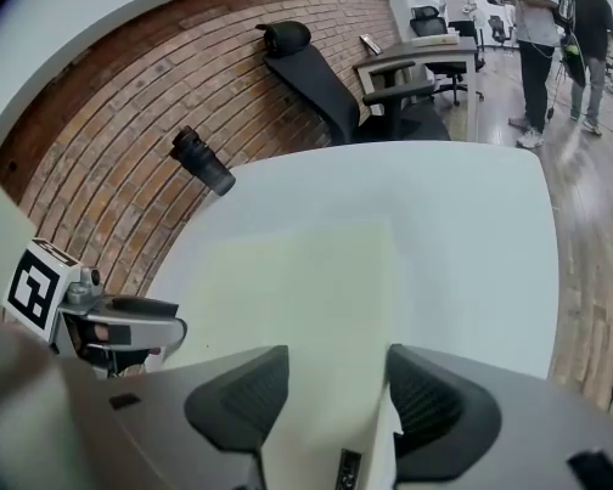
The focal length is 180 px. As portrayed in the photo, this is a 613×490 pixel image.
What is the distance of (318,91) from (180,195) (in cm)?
67.7

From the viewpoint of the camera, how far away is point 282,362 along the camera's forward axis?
9.6 centimetres

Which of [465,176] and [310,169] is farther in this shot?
[310,169]

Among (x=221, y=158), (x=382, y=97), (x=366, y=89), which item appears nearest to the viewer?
(x=382, y=97)

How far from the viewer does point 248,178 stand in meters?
0.485

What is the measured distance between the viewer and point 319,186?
0.980 ft

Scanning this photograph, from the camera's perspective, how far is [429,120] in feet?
2.420

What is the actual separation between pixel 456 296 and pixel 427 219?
87 mm

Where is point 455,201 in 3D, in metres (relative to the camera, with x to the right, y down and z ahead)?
(0.159, -0.051, 0.159)

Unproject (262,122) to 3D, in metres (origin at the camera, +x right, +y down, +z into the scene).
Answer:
(-0.210, -0.546, 0.753)

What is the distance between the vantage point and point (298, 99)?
2.724 ft

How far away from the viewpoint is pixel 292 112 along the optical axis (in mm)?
835

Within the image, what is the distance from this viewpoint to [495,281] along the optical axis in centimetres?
10.2

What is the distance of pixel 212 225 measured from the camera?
455 mm

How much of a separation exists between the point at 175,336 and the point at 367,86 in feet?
5.459

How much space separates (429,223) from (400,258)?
0.169 ft

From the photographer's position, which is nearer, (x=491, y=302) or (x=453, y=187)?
(x=491, y=302)
